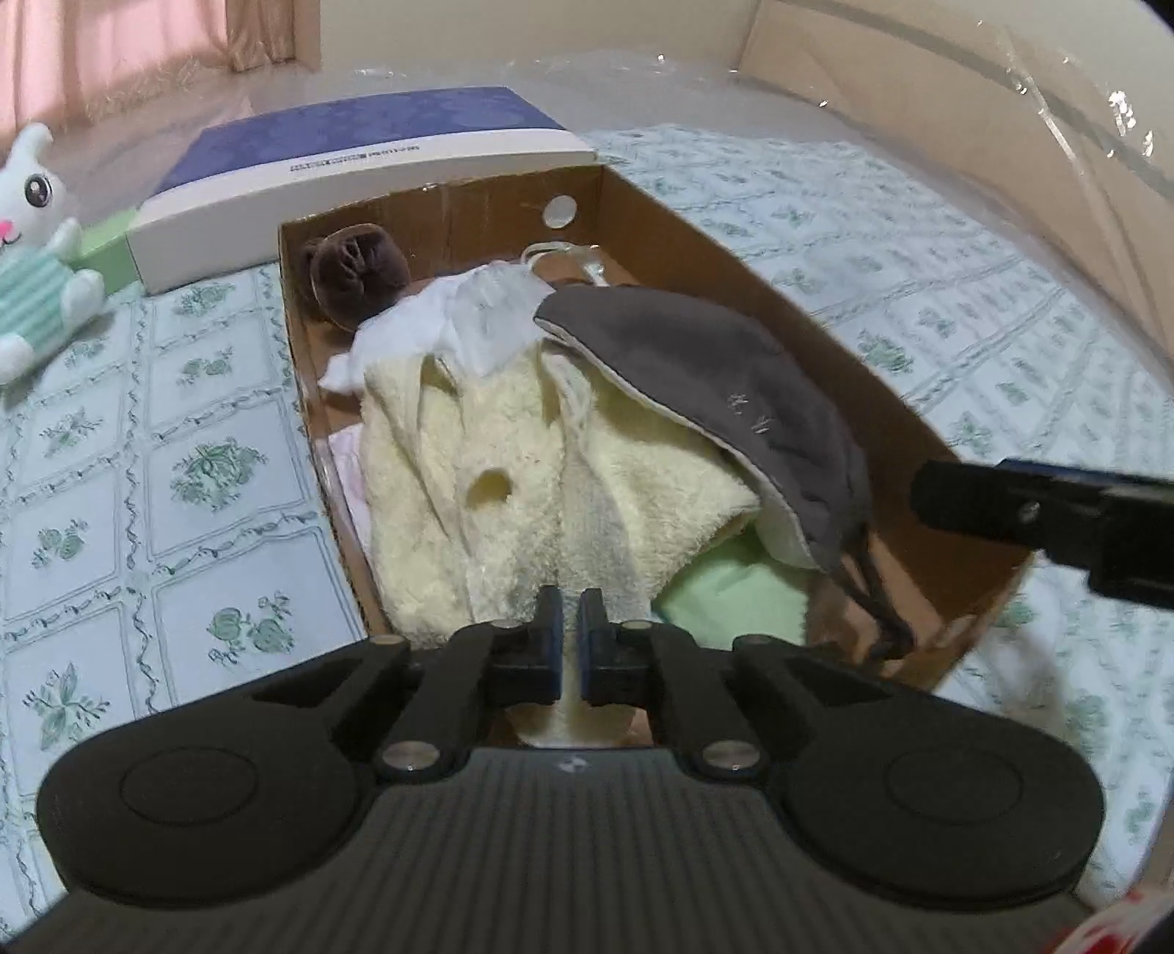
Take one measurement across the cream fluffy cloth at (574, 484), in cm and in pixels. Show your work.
True span ≈ 11.9 cm
Edges: (370, 507), (733, 467)
Apparent span = √((733 - 370)² + (507 - 467)²) = 365 px
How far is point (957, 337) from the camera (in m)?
0.372
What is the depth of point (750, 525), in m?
0.196
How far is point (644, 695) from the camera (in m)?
0.096
